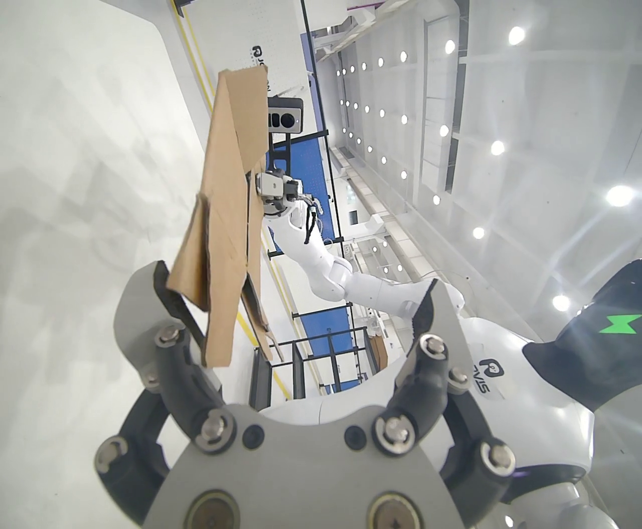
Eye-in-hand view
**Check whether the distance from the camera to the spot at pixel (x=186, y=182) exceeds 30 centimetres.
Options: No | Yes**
Yes

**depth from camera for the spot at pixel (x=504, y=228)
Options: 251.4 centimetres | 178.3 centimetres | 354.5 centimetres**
354.5 centimetres

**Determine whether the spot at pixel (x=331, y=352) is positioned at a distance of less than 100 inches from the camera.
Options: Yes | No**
Yes

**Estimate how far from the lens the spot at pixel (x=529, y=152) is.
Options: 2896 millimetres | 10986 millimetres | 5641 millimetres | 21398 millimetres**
2896 millimetres

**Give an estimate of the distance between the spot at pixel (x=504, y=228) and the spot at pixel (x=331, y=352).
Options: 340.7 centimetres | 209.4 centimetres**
340.7 centimetres

